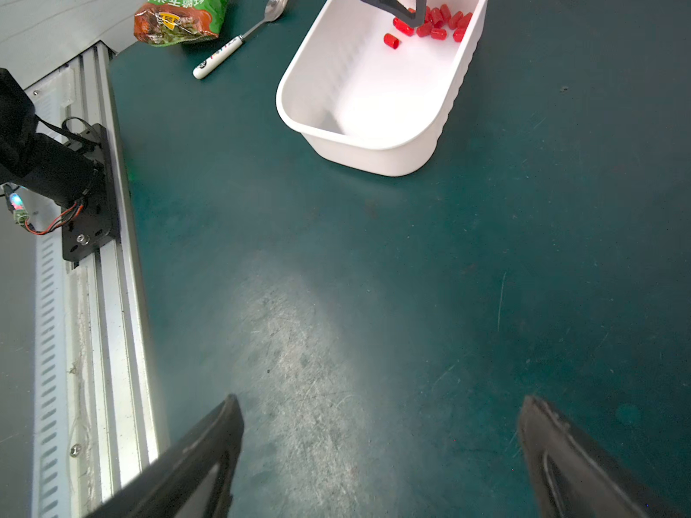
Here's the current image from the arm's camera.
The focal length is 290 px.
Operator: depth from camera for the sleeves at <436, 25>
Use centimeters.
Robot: 34.0 centimeters
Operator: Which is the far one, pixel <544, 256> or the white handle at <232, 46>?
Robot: the white handle at <232, 46>
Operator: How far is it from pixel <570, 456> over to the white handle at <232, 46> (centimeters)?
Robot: 56.2 centimeters
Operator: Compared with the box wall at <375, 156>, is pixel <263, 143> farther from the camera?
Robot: yes
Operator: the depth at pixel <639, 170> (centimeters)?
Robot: 23.3 centimeters
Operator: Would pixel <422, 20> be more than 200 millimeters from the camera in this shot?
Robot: yes
